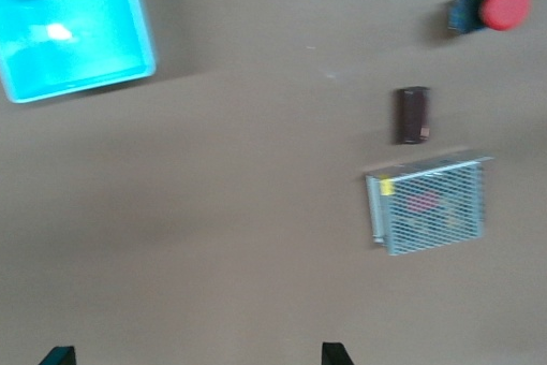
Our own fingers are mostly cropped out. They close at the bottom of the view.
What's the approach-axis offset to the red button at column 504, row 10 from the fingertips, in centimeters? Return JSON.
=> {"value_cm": 22.8}
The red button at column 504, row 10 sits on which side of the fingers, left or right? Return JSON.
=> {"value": "right"}
